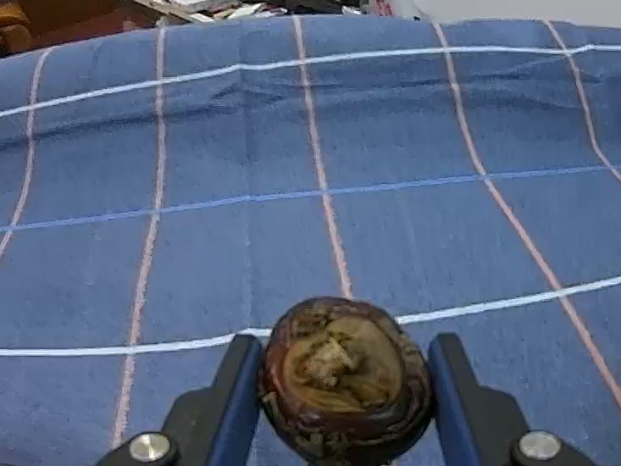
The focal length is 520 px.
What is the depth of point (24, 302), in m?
0.204
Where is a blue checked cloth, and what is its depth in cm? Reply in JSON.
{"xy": [275, 181], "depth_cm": 27.6}
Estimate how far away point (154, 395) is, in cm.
17.0
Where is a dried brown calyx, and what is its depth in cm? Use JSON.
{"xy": [345, 395], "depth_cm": 10.1}
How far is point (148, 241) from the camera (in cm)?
23.9
